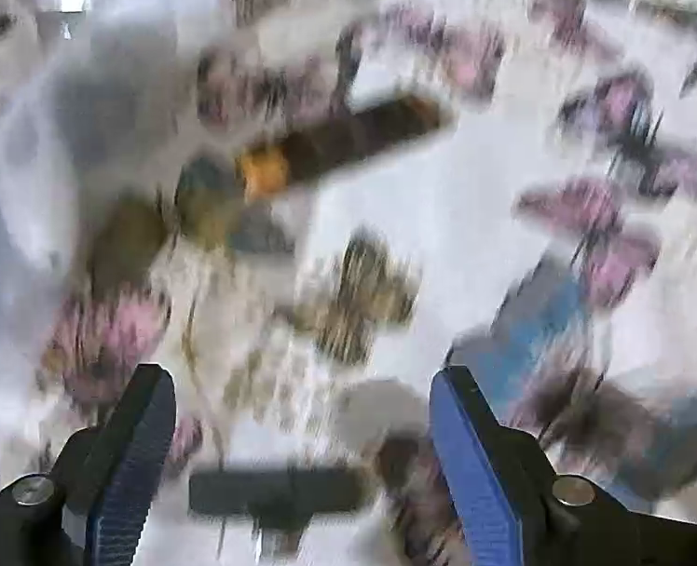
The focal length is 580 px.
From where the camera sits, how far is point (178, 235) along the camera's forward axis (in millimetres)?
194

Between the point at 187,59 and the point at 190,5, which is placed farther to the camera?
the point at 187,59

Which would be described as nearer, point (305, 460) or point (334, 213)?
point (305, 460)

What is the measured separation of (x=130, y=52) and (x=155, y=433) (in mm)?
168

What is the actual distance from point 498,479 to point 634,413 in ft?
0.343

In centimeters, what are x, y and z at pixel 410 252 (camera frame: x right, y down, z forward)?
(2.1, -1.0, 19.1)

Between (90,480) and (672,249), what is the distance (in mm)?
200

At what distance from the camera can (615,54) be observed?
244 mm

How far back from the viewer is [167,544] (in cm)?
14.2

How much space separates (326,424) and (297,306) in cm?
3.9

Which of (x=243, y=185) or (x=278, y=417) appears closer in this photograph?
(x=278, y=417)

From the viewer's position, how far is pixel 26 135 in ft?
0.440

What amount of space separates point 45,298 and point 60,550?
13.2cm

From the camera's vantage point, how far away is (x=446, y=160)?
0.693ft

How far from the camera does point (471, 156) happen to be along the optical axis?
213mm

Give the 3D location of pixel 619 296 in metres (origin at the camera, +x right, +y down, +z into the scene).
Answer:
(0.093, 0.006, 0.181)

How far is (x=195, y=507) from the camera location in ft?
0.485

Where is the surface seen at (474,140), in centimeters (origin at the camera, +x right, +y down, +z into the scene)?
(5.0, -5.5, 21.7)

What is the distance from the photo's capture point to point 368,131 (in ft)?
0.691

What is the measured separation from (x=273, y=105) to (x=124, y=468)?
17.6 centimetres

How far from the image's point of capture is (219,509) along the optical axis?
5.83 inches

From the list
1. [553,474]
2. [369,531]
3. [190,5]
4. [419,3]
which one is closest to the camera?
[553,474]

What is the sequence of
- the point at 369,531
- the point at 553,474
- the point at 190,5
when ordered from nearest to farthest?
the point at 553,474
the point at 369,531
the point at 190,5
